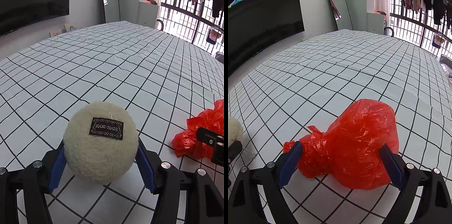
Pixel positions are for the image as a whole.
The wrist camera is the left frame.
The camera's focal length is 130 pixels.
Query: farther from camera: the cream fluffy ball @ (100,142) or the surface at (202,84)?
Result: The surface at (202,84)
Query: How far away from the viewer does the surface at (204,101) sit? Round it.
Result: 0.27 m
Query: dist the cream fluffy ball @ (100,142) to the surface at (191,146)? Round it.
Result: 0.14 m
Query: Tell me the distance from the viewpoint to the surface at (121,113). Round it.
Result: 0.11 m
Query: Tell me if the surface at (84,31) is nearer to the camera than 0.22 m.
Result: No
Query: i need the depth for the surface at (191,146)
Round it.
Result: 0.15 m
Query: Which of the surface at (110,56) and the surface at (67,88) is at the greater distance from the camera?
Result: The surface at (110,56)
